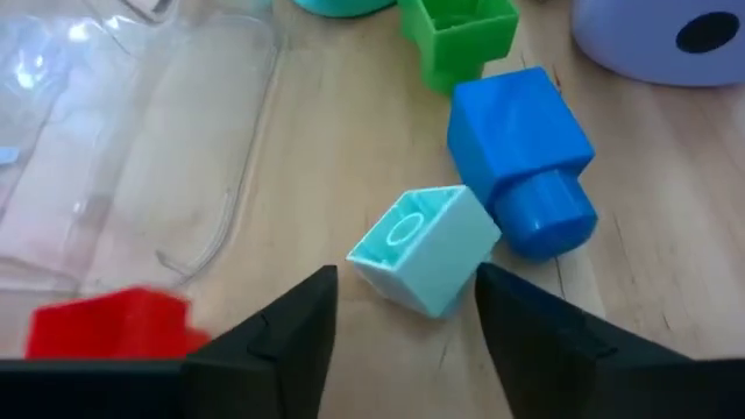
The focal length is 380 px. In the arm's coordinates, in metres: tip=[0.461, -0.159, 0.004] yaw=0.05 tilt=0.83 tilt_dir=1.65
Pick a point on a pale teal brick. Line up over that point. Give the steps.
Pale teal brick: pixel (425, 249)
Spot straight below the gripper: (410, 279)
Error right in the picture ≈ 0.003 m
Error up in the picture ≈ 0.003 m
Picture right, in the arm's axes = (cos(yaw), sin(yaw)) = (cos(0.05), sin(0.05)) = (0.999, 0.050)
Picture up, in the arm's axes = (-sin(yaw), cos(yaw)) = (-0.050, 0.999)
Move = error right × picture right + error up × picture up = 0.003 × (0.999, 0.050) + 0.003 × (-0.050, 0.999) = (0.003, 0.003) m
Goal = tip + move = (0.461, -0.159) + (0.003, 0.003) = (0.464, -0.156) m
Length of the move = √(0.003² + 0.003²) = 0.004 m
Lined up before the move (within 0.02 m)? 0.004 < 0.02, so yes
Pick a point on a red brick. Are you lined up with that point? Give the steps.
Red brick: pixel (111, 326)
Spot straight below the gripper: (410, 279)
Error right in the picture ≈ -0.072 m
Error up in the picture ≈ -0.017 m
Picture right, in the arm's axes = (cos(yaw), sin(yaw)) = (cos(0.05), sin(0.05)) = (0.999, 0.050)
Picture up, in the arm's axes = (-sin(yaw), cos(yaw)) = (-0.050, 0.999)
Move = error right × picture right + error up × picture up = -0.072 × (0.999, 0.050) + (-0.017) × (-0.050, 0.999) = (-0.071, -0.021) m
Goal = tip + move = (0.461, -0.159) + (-0.071, -0.021) = (0.390, -0.180) m
Length of the move = √((-0.071)² + (-0.021)²) = 0.074 m
Lined up (within 0.02 m)? 0.074 ≥ 0.02, so no
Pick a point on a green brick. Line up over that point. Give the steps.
Green brick: pixel (460, 29)
Spot straight below the gripper: (410, 279)
Error right in the picture ≈ 0.019 m
Error up in the picture ≈ 0.078 m
Picture right, in the arm's axes = (cos(yaw), sin(yaw)) = (cos(0.05), sin(0.05)) = (0.999, 0.050)
Picture up, in the arm's axes = (-sin(yaw), cos(yaw)) = (-0.050, 0.999)
Move = error right × picture right + error up × picture up = 0.019 × (0.999, 0.050) + 0.078 × (-0.050, 0.999) = (0.015, 0.079) m
Goal = tip + move = (0.461, -0.159) + (0.015, 0.079) = (0.476, -0.080) m
Length of the move = √(0.015² + 0.079²) = 0.080 m
Lined up before the move (within 0.02 m)? 0.080 ≥ 0.02, so no
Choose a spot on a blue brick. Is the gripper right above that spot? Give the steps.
Blue brick: pixel (524, 157)
Spot straight below the gripper: (410, 279)
Error right in the picture ≈ 0.034 m
Error up in the picture ≈ 0.031 m
Picture right, in the arm's axes = (cos(yaw), sin(yaw)) = (cos(0.05), sin(0.05)) = (0.999, 0.050)
Picture up, in the arm's axes = (-sin(yaw), cos(yaw)) = (-0.050, 0.999)
Move = error right × picture right + error up × picture up = 0.034 × (0.999, 0.050) + 0.031 × (-0.050, 0.999) = (0.032, 0.033) m
Goal = tip + move = (0.461, -0.159) + (0.032, 0.033) = (0.493, -0.126) m
Length of the move = √(0.032² + 0.033²) = 0.046 m
Lined up (within 0.02 m)? 0.046 ≥ 0.02, so no
